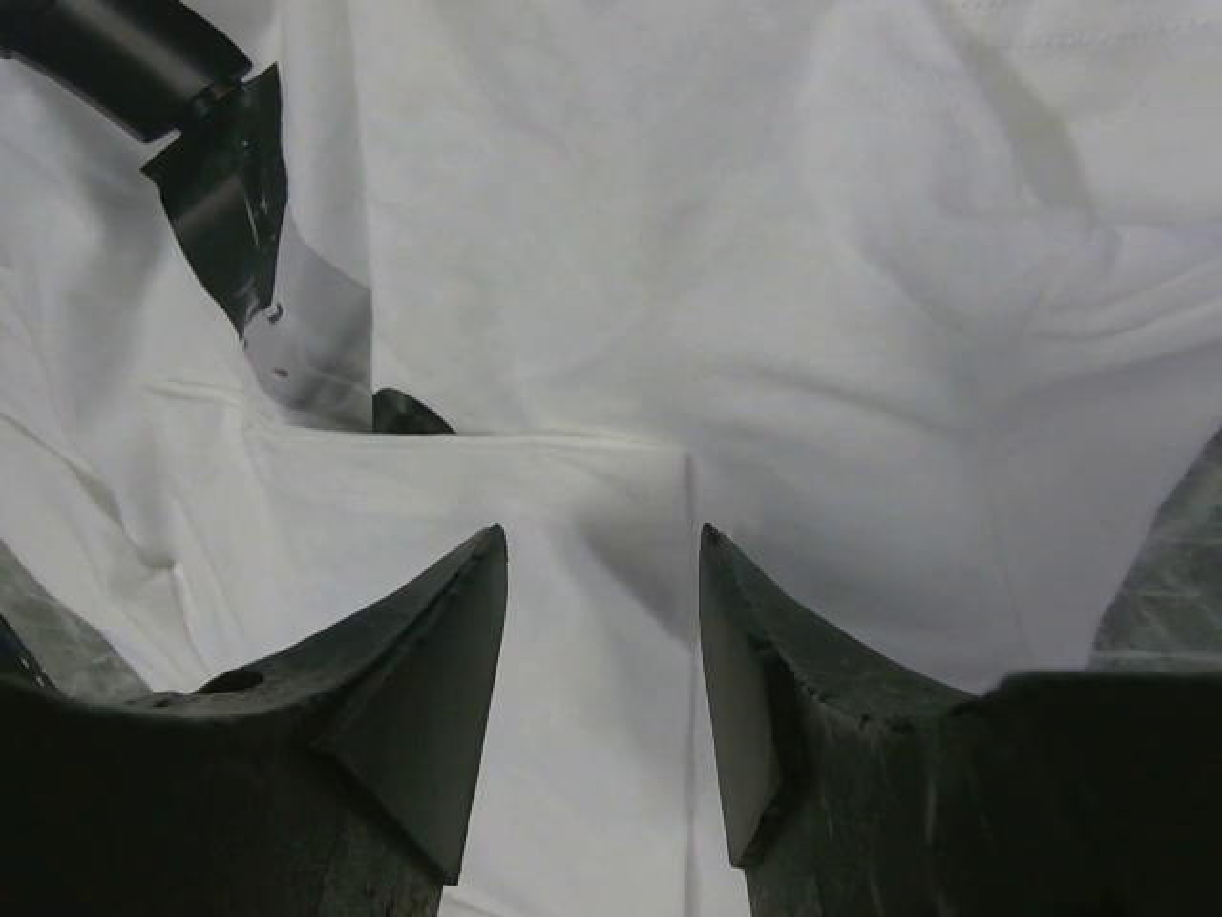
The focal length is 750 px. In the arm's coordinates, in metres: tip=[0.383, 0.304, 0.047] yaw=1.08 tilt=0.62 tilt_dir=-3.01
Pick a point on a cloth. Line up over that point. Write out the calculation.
Cloth: at (842, 281)
Where the gripper would land: (649, 494)
Offset right in the image: about 0.038 m
Offset up in the image: about 0.051 m
Image right, in the arm's axes = (cos(yaw), sin(yaw)) = (cos(1.08), sin(1.08)) = (0.471, 0.882)
Image up, in the arm's axes = (-sin(yaw), cos(yaw)) = (-0.882, 0.471)
Move = offset right * image right + offset up * image up = 0.038 * (0.471, 0.882) + 0.051 * (-0.882, 0.471) = (-0.027, 0.058) m
Goal = tip + move = (0.383, 0.304) + (-0.027, 0.058) = (0.356, 0.362) m
Distance to move = sqrt((-0.027)^2 + 0.058^2) = 0.064 m
Lined up before the move (within 0.02 m)? 0.064 >= 0.02, so no
